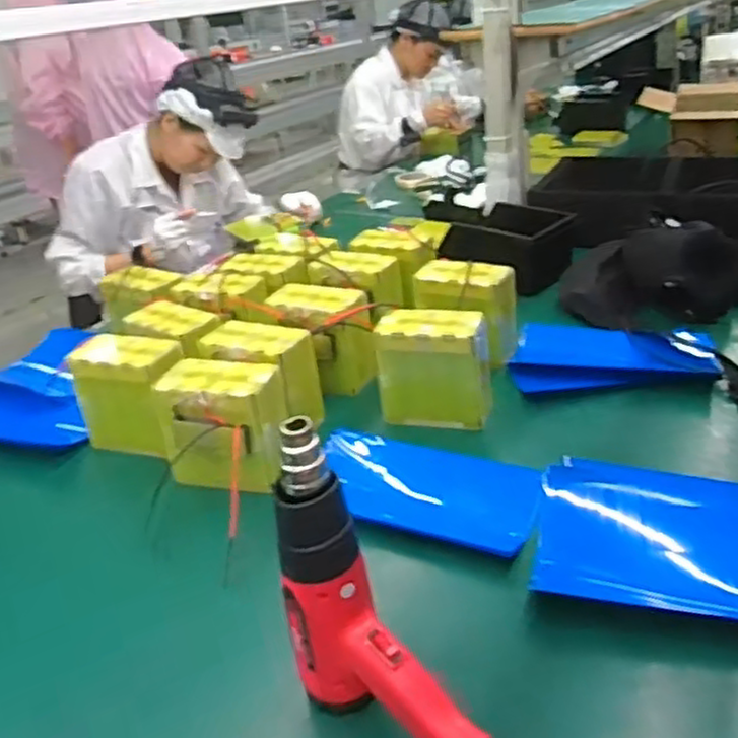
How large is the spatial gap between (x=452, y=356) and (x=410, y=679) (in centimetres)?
43.7

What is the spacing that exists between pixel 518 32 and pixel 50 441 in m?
1.137

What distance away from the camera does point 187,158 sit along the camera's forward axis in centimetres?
169.6

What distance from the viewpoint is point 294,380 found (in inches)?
37.61

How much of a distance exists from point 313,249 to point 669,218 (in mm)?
651

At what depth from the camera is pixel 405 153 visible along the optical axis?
230.6cm

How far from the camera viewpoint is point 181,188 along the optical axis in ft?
5.943

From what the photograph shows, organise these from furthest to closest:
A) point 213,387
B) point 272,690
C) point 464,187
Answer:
point 464,187 > point 213,387 > point 272,690

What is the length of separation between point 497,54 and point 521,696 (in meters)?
1.126

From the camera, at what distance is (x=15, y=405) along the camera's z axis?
1168 mm

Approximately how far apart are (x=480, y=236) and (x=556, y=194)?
0.747 feet

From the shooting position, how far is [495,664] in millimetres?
692

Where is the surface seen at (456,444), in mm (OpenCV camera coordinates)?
(120, 97, 993)

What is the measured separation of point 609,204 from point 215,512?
0.979m

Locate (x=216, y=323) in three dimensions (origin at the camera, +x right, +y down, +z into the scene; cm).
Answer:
(-21.8, -7.1, 107.0)

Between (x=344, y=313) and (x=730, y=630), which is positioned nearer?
(x=730, y=630)

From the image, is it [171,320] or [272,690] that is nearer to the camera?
[272,690]

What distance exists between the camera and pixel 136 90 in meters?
2.149

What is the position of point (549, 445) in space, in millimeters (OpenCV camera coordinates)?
(253, 102, 1012)

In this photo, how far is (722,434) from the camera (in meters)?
0.953

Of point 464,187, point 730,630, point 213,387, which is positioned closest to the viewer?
point 730,630

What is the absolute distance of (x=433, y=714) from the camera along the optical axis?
22.70 inches
